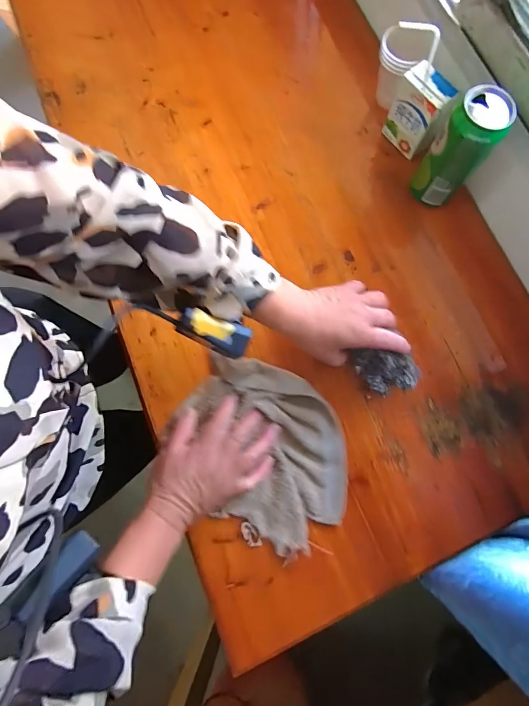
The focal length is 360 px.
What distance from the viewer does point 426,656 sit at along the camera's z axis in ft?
3.707

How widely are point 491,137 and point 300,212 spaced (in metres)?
0.257

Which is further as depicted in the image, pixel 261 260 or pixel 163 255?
pixel 261 260

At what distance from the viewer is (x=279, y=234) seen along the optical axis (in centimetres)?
51.1

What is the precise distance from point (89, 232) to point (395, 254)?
15.89 inches

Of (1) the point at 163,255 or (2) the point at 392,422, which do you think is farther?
(2) the point at 392,422

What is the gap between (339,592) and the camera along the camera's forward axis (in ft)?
1.496

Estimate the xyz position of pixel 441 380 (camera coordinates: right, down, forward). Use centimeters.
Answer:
(24.2, 3.3, 47.7)

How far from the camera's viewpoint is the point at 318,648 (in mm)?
1341

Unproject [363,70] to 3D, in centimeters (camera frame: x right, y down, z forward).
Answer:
(16.7, -47.9, 53.5)

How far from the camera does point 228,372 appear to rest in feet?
1.569

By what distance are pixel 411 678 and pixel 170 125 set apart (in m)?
1.460

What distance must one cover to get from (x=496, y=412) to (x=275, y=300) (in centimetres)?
34.0

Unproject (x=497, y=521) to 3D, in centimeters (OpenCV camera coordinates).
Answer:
(29.5, 20.6, 46.1)

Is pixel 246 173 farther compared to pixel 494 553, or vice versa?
pixel 246 173

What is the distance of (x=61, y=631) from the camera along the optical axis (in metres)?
0.340

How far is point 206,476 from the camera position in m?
0.445

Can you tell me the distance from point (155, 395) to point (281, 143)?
406 mm

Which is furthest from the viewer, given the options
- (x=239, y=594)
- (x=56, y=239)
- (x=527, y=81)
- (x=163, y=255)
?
(x=239, y=594)

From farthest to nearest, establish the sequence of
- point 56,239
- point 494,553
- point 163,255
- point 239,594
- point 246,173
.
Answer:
point 246,173
point 239,594
point 494,553
point 163,255
point 56,239

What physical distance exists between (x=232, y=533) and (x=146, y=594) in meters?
0.114

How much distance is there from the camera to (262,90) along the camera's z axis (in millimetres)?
523

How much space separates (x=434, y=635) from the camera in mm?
1170
